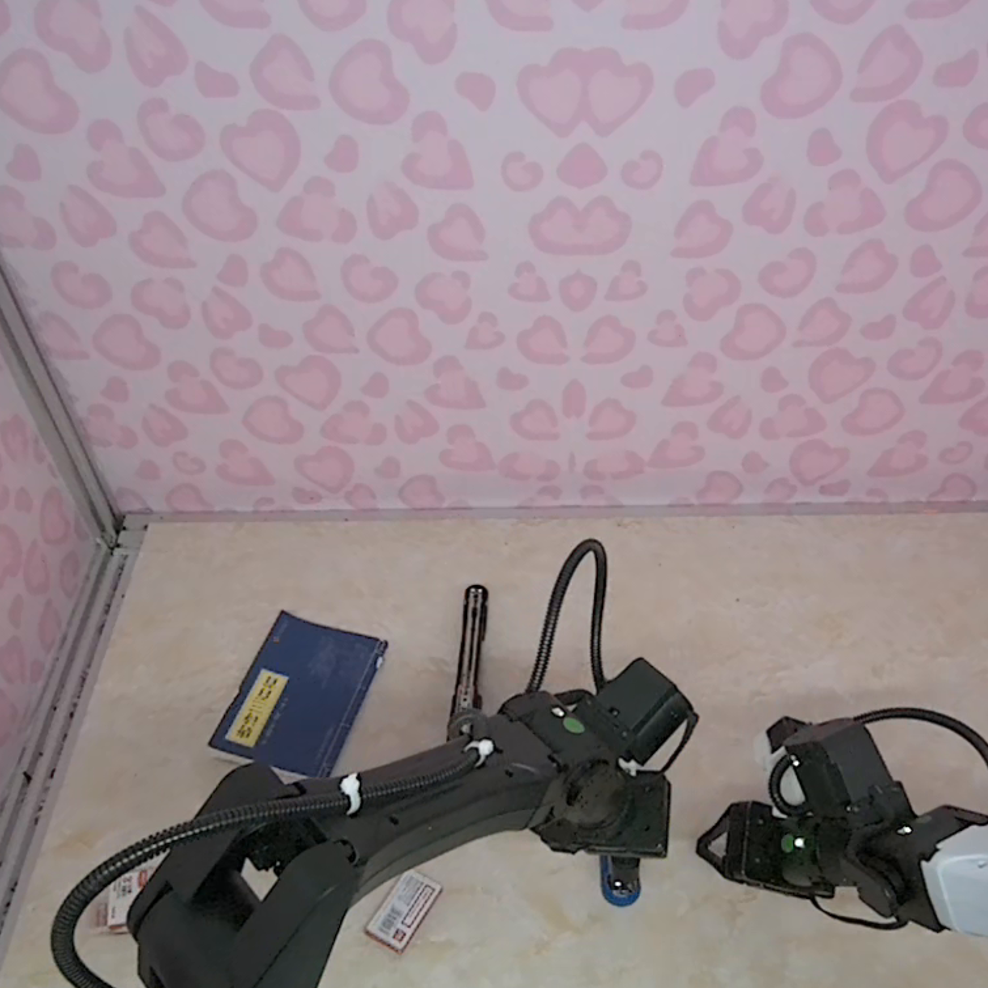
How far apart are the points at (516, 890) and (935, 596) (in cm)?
61.6
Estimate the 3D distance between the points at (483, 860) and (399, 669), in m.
0.246
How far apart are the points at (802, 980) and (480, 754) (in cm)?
46.4
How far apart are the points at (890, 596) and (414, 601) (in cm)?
56.2
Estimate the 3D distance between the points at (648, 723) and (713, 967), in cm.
29.7
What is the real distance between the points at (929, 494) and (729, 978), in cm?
70.2
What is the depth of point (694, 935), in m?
0.893
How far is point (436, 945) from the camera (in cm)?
88.9
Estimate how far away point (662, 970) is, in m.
0.873
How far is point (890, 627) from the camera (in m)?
1.124
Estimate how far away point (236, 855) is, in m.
0.539
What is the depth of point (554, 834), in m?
0.808
